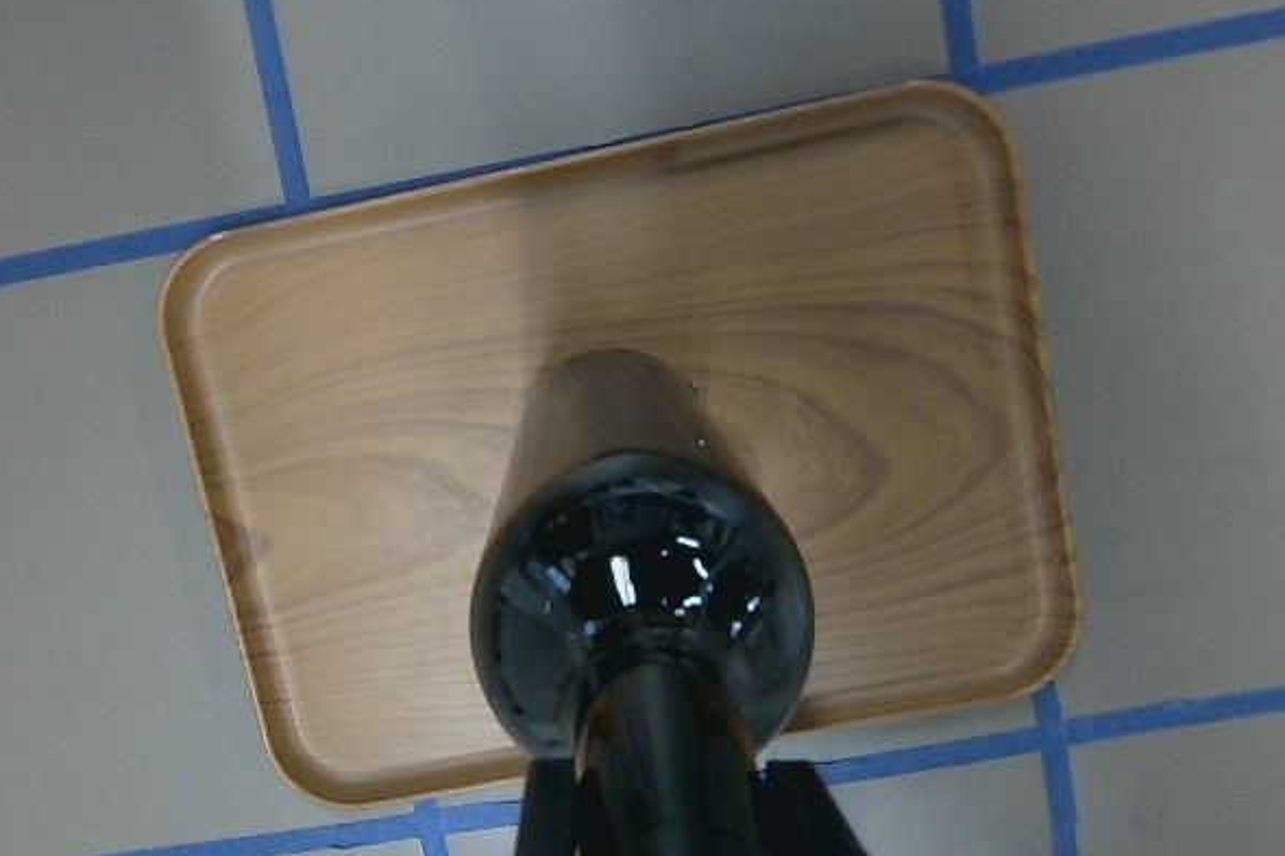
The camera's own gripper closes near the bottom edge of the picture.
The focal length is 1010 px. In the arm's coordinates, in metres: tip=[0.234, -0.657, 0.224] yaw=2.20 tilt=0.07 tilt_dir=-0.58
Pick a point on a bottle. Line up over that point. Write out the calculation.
Bottle: at (645, 613)
Where the gripper would land: (667, 536)
Offset right in the picture ≈ -0.005 m
Offset up in the picture ≈ 0.027 m (as if seen from straight overhead; perspective puts the point's pixel below the landing spot)
Picture right, in the arm's axes = (cos(yaw), sin(yaw)) = (cos(2.20), sin(2.20)) = (-0.589, 0.808)
Picture up, in the arm's axes = (-sin(yaw), cos(yaw)) = (-0.808, -0.589)
Move = offset right · picture right + offset up · picture up = -0.005 · (-0.589, 0.808) + 0.027 · (-0.808, -0.589) = (-0.019, -0.020) m
Target = tip + move = (0.234, -0.657) + (-0.019, -0.020) = (0.215, -0.677) m
Distance to move = √((-0.019)² + (-0.020)²) = 0.028 m
Lined up before the move (within 0.02 m)? 0.028 ≥ 0.02, so no
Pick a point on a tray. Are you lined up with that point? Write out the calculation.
Tray: at (373, 371)
Where the gripper would land: (667, 536)
Offset right in the picture ≈ -0.110 m
Offset up in the picture ≈ 0.064 m
Picture right, in the arm's axes = (cos(yaw), sin(yaw)) = (cos(2.20), sin(2.20)) = (-0.589, 0.808)
Picture up, in the arm's axes = (-sin(yaw), cos(yaw)) = (-0.808, -0.589)
Move = offset right · picture right + offset up · picture up = -0.110 · (-0.589, 0.808) + 0.064 · (-0.808, -0.589) = (0.013, -0.127) m
Target = tip + move = (0.234, -0.657) + (0.013, -0.127) = (0.247, -0.784) m
Distance to move = √(0.013² + (-0.127)²) = 0.128 m
Lined up (within 0.02 m)? 0.128 ≥ 0.02, so no
